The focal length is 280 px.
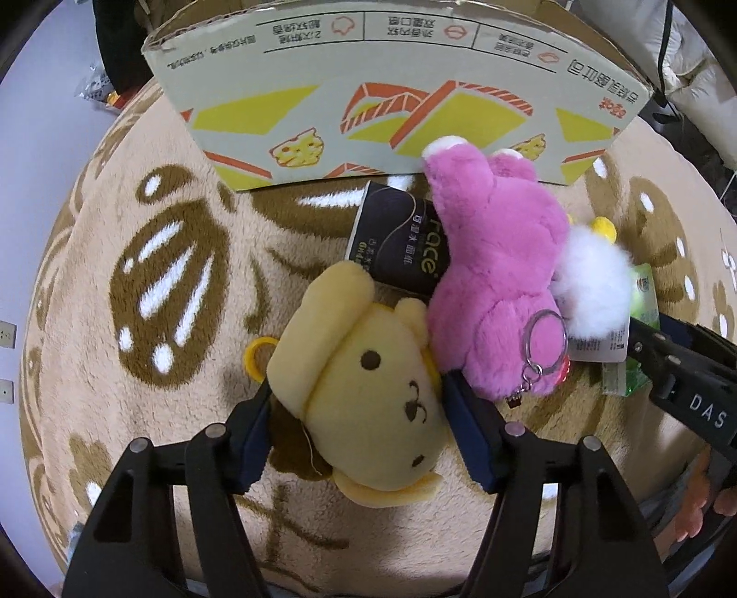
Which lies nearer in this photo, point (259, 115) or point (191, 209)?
point (259, 115)

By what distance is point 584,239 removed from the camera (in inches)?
3.77

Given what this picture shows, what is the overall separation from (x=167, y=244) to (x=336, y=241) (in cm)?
11.3

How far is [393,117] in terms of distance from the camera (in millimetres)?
109

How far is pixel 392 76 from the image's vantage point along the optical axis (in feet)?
0.280

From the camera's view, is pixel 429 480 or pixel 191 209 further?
pixel 191 209

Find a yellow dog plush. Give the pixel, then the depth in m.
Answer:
(368,405), 0.087 m

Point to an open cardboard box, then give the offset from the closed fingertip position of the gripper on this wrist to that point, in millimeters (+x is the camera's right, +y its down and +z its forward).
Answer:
(392, 92), offset (12, -121, -36)

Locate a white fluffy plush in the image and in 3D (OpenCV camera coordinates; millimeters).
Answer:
(593, 284), at (97, -6, 91)

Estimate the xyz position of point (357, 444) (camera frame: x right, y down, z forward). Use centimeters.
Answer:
(-0.2, 4.8, 8.6)

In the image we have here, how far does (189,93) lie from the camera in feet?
0.243

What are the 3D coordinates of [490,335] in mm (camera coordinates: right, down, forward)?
(44, 12, 92)

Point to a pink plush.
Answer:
(497, 275)

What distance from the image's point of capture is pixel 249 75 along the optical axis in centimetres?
7.5

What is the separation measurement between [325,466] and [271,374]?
4.2 centimetres

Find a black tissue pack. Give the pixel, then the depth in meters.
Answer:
[401, 244], 0.123 meters

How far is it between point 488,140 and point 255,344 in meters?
0.163

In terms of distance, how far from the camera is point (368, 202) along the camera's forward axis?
0.125 m

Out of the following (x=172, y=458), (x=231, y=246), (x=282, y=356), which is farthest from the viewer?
(x=231, y=246)

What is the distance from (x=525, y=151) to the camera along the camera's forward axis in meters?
0.127

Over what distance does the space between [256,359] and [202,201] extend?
0.109 metres

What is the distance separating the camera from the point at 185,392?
5.36 inches
